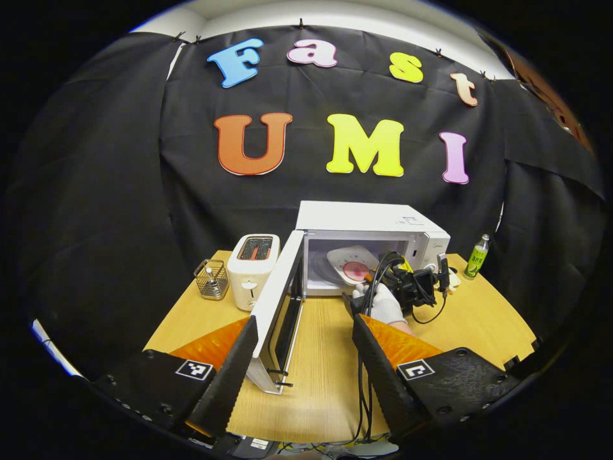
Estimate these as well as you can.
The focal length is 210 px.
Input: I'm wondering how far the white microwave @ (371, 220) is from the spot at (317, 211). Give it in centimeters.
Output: 16.2
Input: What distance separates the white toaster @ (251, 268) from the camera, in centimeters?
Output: 44.8
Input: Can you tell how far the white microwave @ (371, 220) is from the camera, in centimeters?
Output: 52.6
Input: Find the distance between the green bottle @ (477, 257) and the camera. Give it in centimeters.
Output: 54.2
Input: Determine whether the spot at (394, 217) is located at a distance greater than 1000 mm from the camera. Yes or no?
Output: no
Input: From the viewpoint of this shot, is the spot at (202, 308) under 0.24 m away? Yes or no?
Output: no
